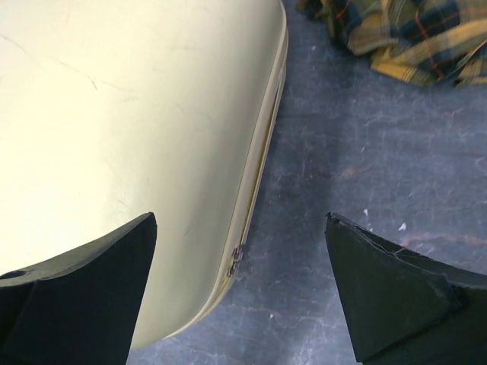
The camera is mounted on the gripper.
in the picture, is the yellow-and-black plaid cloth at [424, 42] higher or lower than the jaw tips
The yellow-and-black plaid cloth at [424, 42] is higher in the picture.
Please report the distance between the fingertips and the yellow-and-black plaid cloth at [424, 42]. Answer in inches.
Looks like 13.7 in.
